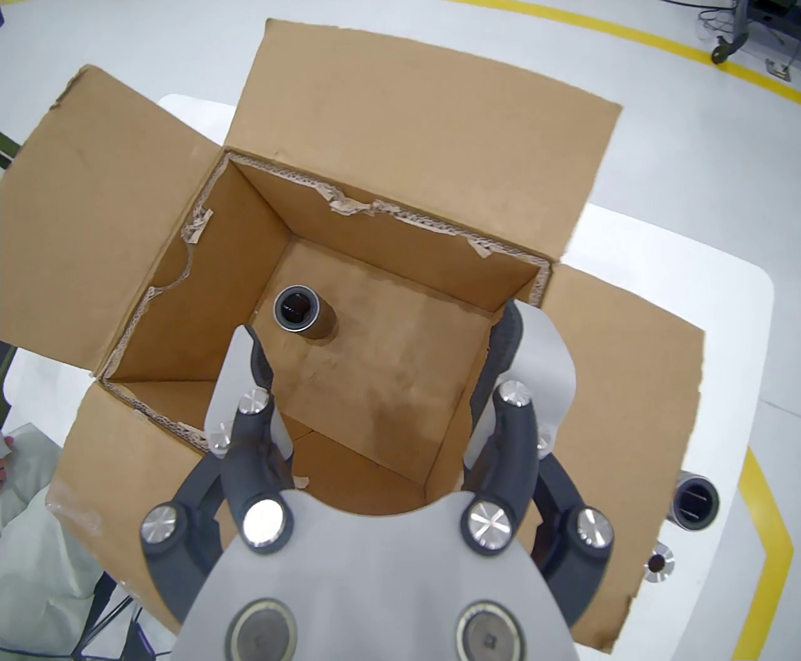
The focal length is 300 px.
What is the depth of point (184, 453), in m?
0.214
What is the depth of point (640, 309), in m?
0.200
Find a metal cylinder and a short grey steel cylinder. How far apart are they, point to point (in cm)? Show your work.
Metal cylinder: at (696, 503), depth ≈ 24.8 cm
Short grey steel cylinder: at (313, 310), depth ≈ 31.3 cm
Gap in the image plane ≈ 41.4 cm
Depth gap = 31.3 − 24.8 = 6.5 cm
Total distance = √(gap in the image plane² + depth gap²) = √(41.4² + 6.5²) = 41.9 cm
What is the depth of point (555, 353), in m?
0.088
